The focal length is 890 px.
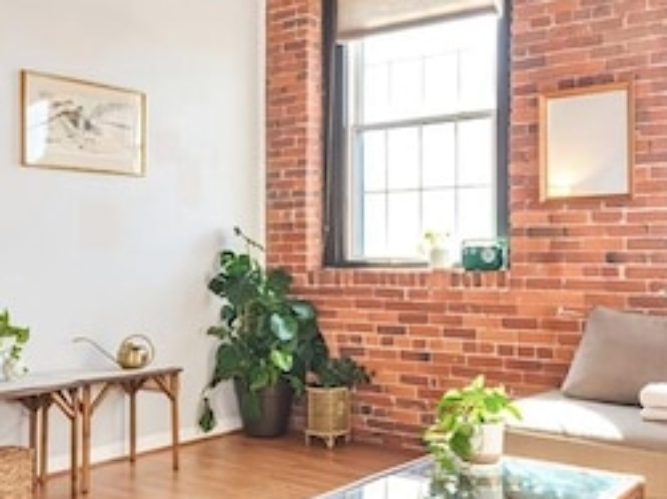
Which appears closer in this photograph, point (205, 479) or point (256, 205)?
point (205, 479)

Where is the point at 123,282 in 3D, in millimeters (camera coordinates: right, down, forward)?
(-1118, 180, 4679)

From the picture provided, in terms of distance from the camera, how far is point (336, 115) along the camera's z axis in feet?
18.0

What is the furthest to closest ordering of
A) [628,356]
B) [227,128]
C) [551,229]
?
[227,128]
[551,229]
[628,356]

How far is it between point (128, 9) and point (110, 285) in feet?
4.80

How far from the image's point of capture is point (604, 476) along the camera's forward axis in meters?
2.68

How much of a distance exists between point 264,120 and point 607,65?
2150 millimetres

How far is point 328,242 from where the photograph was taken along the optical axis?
5.45 m

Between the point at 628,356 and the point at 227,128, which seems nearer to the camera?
the point at 628,356

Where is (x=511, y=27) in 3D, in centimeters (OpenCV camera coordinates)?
(91, -113, 468)

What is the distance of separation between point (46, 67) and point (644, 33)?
112 inches

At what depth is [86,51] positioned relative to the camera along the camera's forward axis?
4.52 m

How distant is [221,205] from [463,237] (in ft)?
4.72

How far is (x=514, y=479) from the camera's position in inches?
103

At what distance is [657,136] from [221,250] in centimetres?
248

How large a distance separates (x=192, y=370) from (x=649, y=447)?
2.68 m

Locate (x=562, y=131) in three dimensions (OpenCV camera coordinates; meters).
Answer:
(1.12, -0.58, 4.47)

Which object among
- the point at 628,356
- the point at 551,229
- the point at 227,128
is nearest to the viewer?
the point at 628,356

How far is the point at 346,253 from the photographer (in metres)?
5.41

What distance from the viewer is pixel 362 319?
512 cm

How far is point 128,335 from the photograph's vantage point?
468 cm

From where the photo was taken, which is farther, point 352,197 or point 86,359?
point 352,197

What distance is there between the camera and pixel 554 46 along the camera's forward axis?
178 inches
